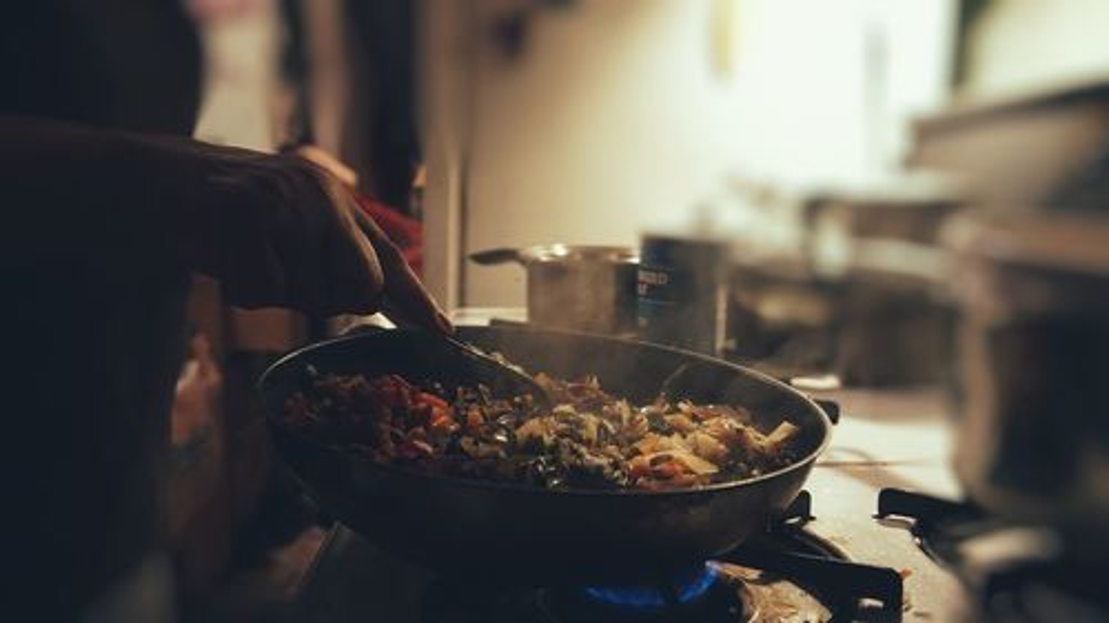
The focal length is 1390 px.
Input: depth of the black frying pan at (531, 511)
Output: 72.0 cm
